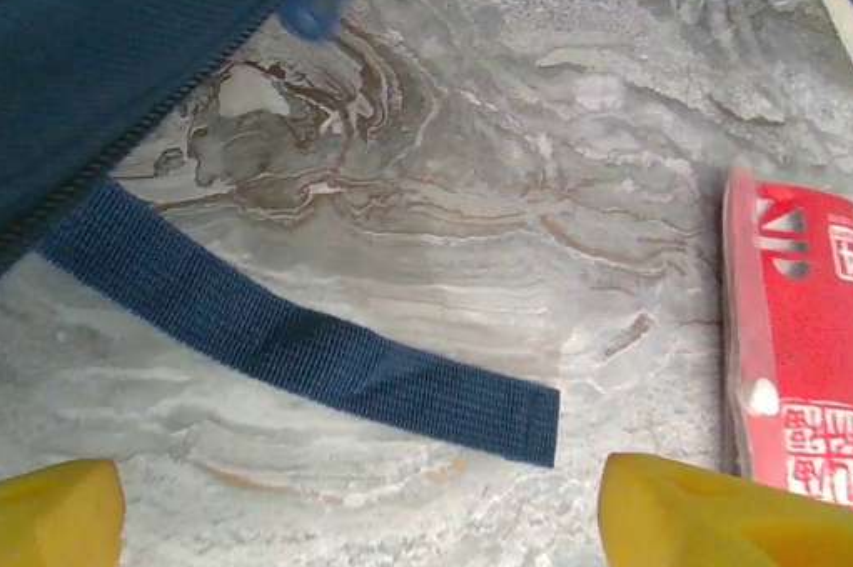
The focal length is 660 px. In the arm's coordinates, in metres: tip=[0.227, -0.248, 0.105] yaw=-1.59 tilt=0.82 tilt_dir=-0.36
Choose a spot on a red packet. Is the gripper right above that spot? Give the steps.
Red packet: at (795, 254)
Going straight down, the gripper lands at: (245, 480)
Offset right in the image ≈ 0.202 m
Offset up in the image ≈ 0.079 m
Image right, in the arm's axes = (cos(yaw), sin(yaw)) = (cos(-1.59), sin(-1.59)) = (-0.019, -1.000)
Image up, in the arm's axes = (-sin(yaw), cos(yaw)) = (1.000, -0.019)
Move = offset right × image right + offset up × image up = 0.202 × (-0.019, -1.000) + 0.079 × (1.000, -0.019) = (0.075, -0.204) m
Goal = tip + move = (0.227, -0.248) + (0.075, -0.204) = (0.302, -0.452) m
Distance to move = √(0.075² + (-0.204)²) = 0.217 m
Lined up (within 0.02 m)? 0.217 ≥ 0.02, so no
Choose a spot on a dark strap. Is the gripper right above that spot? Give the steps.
Dark strap: at (116, 245)
Going straight down, the gripper lands at: (245, 480)
Offset right in the image ≈ -0.039 m
Offset up in the image ≈ 0.060 m
Image right, in the arm's axes = (cos(yaw), sin(yaw)) = (cos(-1.59), sin(-1.59)) = (-0.019, -1.000)
Image up, in the arm's axes = (-sin(yaw), cos(yaw)) = (1.000, -0.019)
Move = offset right × image right + offset up × image up = -0.039 × (-0.019, -1.000) + 0.060 × (1.000, -0.019) = (0.061, 0.038) m
Goal = tip + move = (0.227, -0.248) + (0.061, 0.038) = (0.288, -0.210) m
Distance to move = √(0.061² + 0.038²) = 0.072 m
Lined up (within 0.02 m)? 0.072 ≥ 0.02, so no
